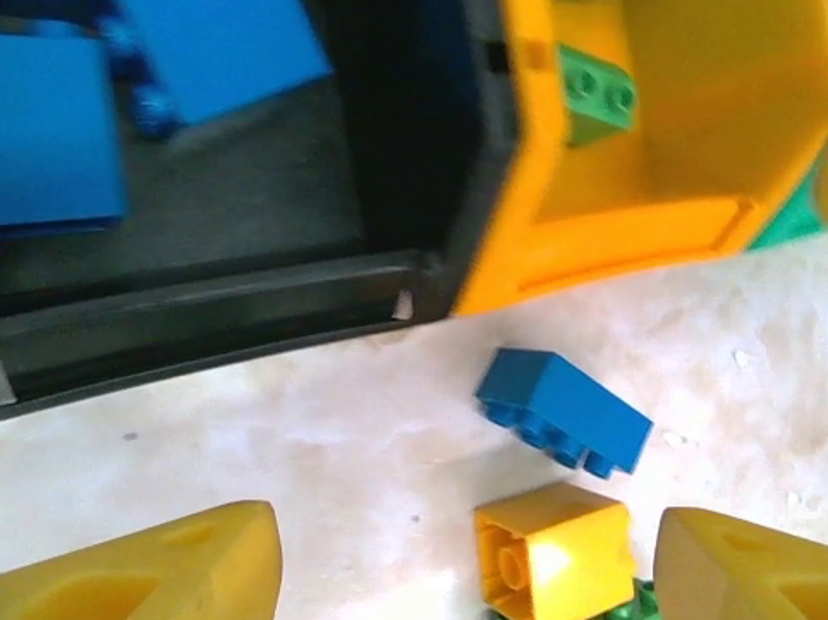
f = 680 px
(1) Is there more horizontal room between the black bin at pixel (184, 313) and the left edge of the photo than between it and the right edge?
Solution: no
(2) Scanning the photo bottom row first and moving up, which gets encountered later, the blue brick at pixel (564, 413) or the yellow brick at pixel (552, 560)?
Solution: the blue brick
